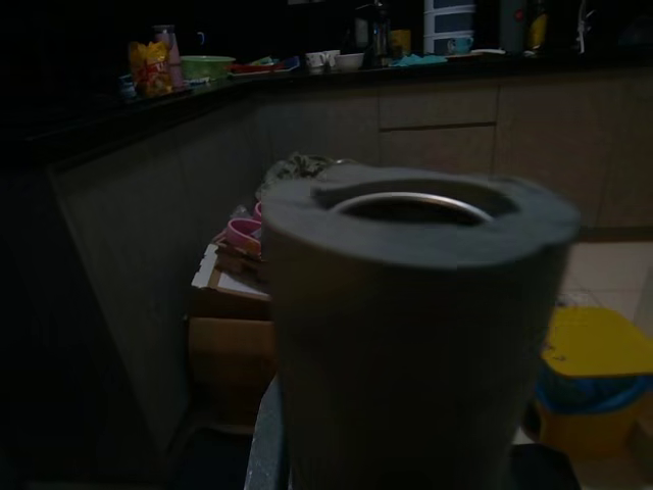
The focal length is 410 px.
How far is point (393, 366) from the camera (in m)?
0.070
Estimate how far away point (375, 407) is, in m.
0.074
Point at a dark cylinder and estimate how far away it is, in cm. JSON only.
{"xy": [415, 280], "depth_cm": 6.4}
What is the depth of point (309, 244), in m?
0.068
